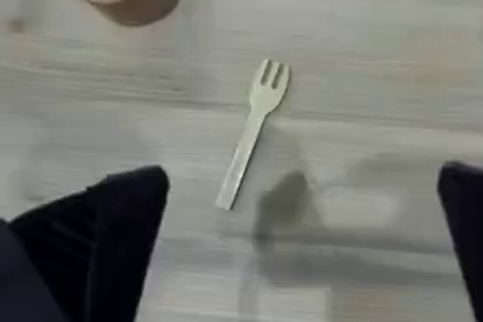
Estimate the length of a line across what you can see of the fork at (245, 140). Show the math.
True size ≈ 11.2 cm
Edge pixels: (217, 206), (279, 63)
Apparent size = sqrt((279 - 217)^2 + (206 - 63)^2) = 156 px
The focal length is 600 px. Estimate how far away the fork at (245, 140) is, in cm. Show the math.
Distance = focal length * true size / apparent size = 600 * 11.2 / 156 = 43.1 cm
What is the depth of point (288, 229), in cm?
42.8
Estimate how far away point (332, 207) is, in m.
0.43
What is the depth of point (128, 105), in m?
0.44
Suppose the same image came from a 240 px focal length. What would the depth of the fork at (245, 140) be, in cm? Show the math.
Distance = focal length * true size / apparent size = 240 * 11.2 / 156 = 17.2 cm
